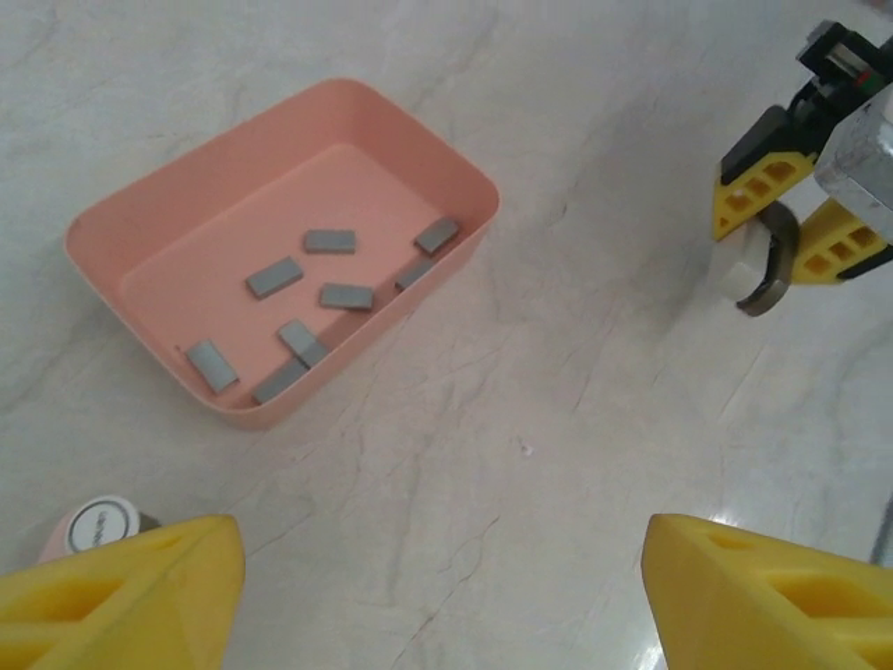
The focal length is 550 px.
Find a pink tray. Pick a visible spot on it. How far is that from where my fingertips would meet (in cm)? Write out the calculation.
Where the fingertips would meet: pixel (443, 544), depth ~ 9.3 cm
Pink tray: pixel (169, 250), depth ~ 29.2 cm
Ahead = object depth - fingertip depth = 29.2 - 9.3 = 19.9 cm
Right of the fingertips ~ -14.5 cm
Down from the fingertips ~ -8.1 cm
Distance = sqrt(ahead**2 + right**2 + down**2) = sqrt(19.9**2 + (-14.5)**2 + (-8.1)**2) = 25.9 cm
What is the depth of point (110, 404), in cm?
25.2
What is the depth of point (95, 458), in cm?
24.0
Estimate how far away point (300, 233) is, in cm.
30.8
